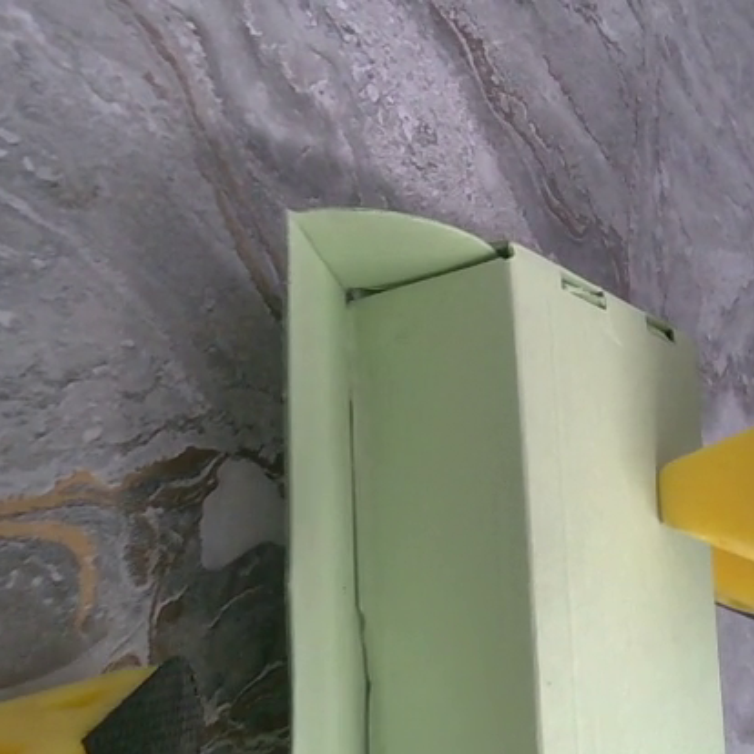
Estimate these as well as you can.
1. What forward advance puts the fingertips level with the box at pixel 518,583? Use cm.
approximately 3.0 centimeters
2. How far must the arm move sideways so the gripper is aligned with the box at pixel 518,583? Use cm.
0.6 centimeters to the right
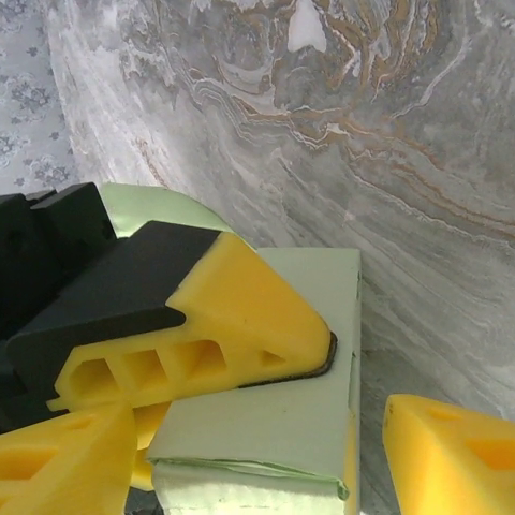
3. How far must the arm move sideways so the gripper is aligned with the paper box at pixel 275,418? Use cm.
0.3 centimeters to the right
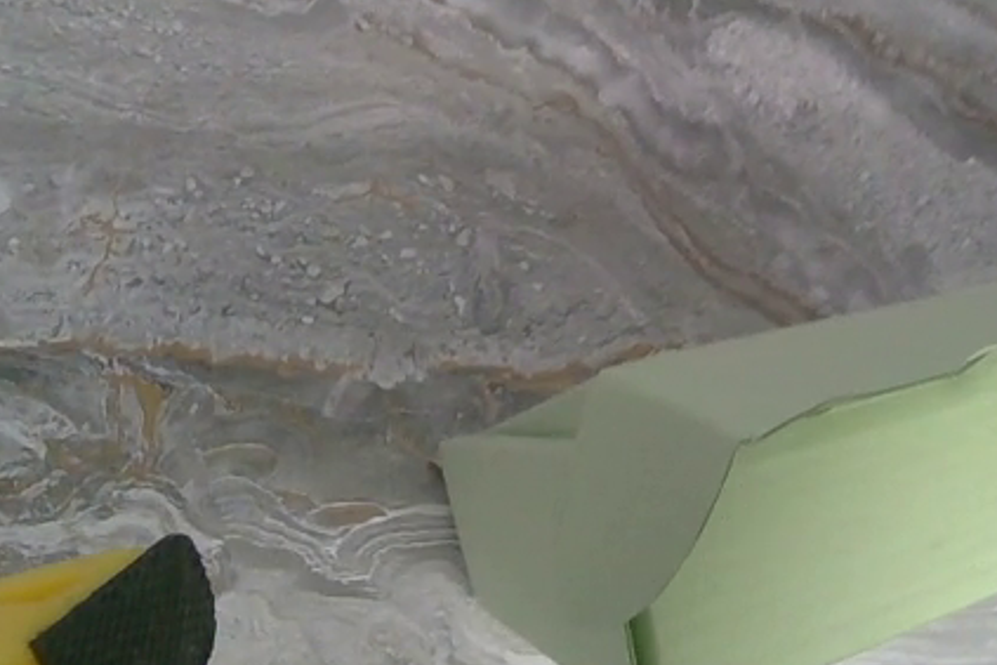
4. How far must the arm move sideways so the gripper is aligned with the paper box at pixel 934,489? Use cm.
4.9 centimeters to the right
